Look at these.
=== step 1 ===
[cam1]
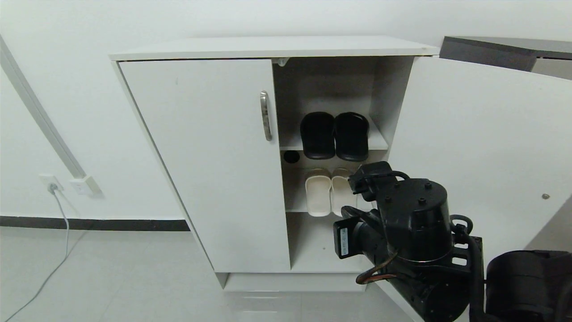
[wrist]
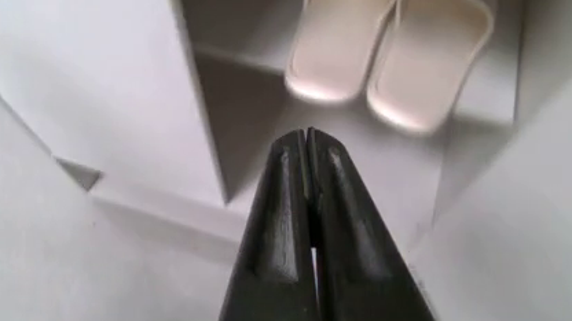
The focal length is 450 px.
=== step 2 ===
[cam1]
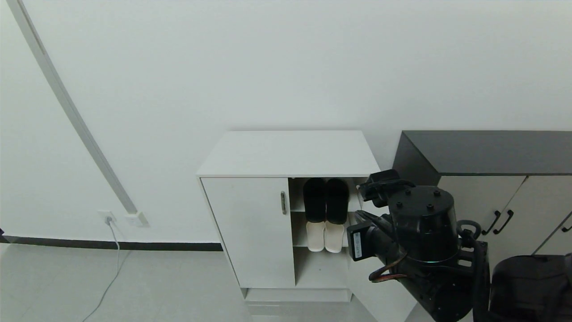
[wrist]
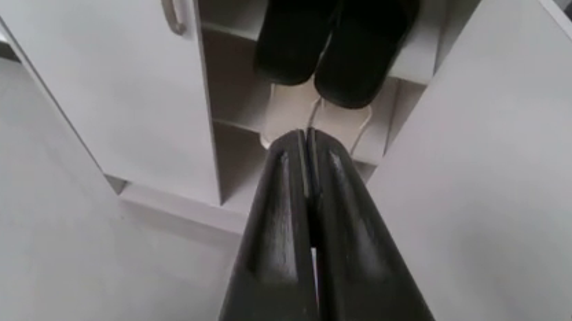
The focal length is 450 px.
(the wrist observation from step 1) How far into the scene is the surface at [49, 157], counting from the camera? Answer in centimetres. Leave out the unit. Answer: 79.9
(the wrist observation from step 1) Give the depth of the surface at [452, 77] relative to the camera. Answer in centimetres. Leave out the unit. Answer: 40.7
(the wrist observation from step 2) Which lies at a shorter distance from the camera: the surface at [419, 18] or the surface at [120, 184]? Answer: surface at [419, 18]
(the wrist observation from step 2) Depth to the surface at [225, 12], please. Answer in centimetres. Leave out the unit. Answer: 58.5
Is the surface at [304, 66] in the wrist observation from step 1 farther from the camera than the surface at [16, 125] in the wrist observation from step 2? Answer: nope
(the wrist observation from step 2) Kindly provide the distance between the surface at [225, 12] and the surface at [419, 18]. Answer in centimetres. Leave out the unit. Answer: 25.0
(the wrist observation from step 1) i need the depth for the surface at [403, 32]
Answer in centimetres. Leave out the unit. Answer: 42.0
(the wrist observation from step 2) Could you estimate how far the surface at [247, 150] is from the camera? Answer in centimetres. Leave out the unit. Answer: 97.0
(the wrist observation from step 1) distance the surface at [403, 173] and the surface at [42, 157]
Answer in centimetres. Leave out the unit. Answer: 62.8
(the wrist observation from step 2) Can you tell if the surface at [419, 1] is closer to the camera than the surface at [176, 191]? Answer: yep
